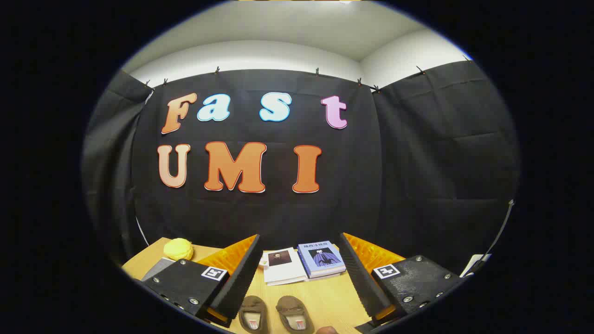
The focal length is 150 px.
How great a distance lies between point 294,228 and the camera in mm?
822

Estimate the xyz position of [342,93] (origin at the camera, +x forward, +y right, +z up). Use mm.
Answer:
(930, 301, 665)

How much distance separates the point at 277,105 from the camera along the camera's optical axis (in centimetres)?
82.1

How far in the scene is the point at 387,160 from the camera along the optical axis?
91.3cm

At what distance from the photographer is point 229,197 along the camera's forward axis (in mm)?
751

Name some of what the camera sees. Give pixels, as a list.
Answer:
- yellow ball (178, 249)
- wooden table (325, 297)

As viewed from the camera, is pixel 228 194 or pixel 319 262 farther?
pixel 228 194

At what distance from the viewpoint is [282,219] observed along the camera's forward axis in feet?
2.656

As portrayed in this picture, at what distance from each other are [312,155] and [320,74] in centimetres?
73.0

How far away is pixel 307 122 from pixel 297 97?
21.3 centimetres

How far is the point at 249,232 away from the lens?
766mm

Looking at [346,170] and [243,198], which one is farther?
[346,170]

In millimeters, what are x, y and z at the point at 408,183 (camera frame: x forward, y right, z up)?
(749, 645, -71)

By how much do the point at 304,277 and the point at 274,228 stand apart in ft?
1.344

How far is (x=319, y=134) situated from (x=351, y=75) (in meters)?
1.056

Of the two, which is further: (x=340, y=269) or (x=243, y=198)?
(x=243, y=198)

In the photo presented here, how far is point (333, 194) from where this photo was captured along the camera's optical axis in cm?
87.8

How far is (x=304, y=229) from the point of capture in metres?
0.834
